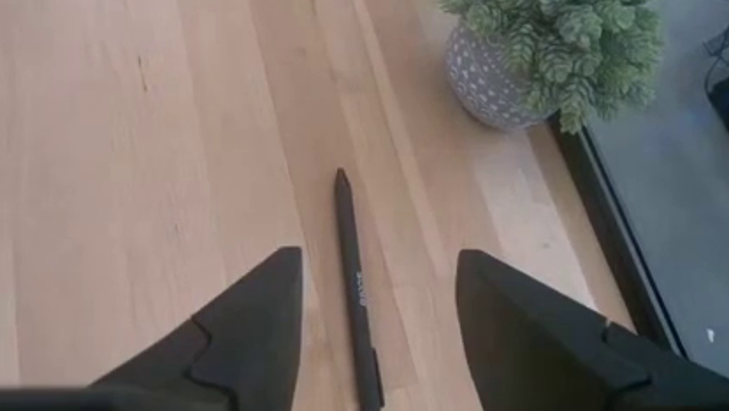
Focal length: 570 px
how far apart the point at x=346, y=151 and the point at x=108, y=308
In inches, please.
=> 6.5 inches
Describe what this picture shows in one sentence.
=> A gripper with two dark fingers is above a light wooden surface with a black pen lying on it and a green plant in a patterned pot near the edge.
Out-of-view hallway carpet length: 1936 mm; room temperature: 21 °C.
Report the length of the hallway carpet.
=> The hallway carpet is 1936 mm long.
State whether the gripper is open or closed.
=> The gripper is open.
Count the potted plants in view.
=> There is one potted plant.
how far apart the black pen at x=355, y=299 and the point at x=603, y=11
In inches, please.
=> About 8.4 inches apart.
Is the point at x=589, y=195 set back farther from the camera than the point at x=603, y=11?
=> Yep.
